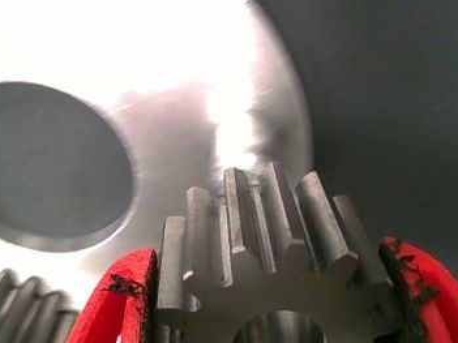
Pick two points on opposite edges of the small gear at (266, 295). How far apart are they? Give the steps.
True span ≈ 3.9 cm
Endpoints: (159, 289), (397, 303)
Span in the image = √((397 − 159)² + (303 − 289)²) = 238 px
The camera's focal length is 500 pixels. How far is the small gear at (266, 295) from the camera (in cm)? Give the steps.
Depth = focal length × true span ÷ span in the image = 500 × 3.9 ÷ 238 = 8.2 cm
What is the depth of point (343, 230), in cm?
8.3
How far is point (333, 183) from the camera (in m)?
0.134
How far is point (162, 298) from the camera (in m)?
0.081
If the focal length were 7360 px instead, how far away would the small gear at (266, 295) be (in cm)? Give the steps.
Depth = focal length × true span ÷ span in the image = 7360 × 3.9 ÷ 238 = 120.6 cm
